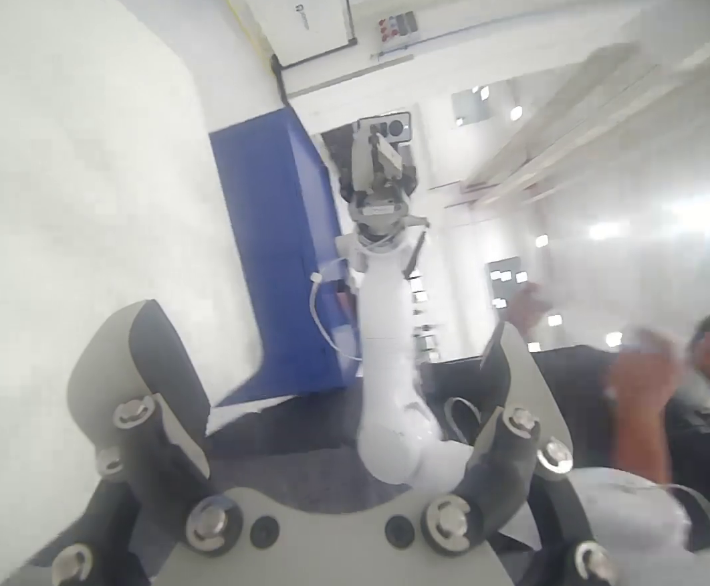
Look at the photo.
point (x=559, y=260) or point (x=421, y=528) farther away ... point (x=559, y=260)
which farther point (x=216, y=5) vs point (x=374, y=144) ... point (x=216, y=5)
closer to camera (point (x=589, y=55) vs point (x=198, y=174)) ... point (x=198, y=174)
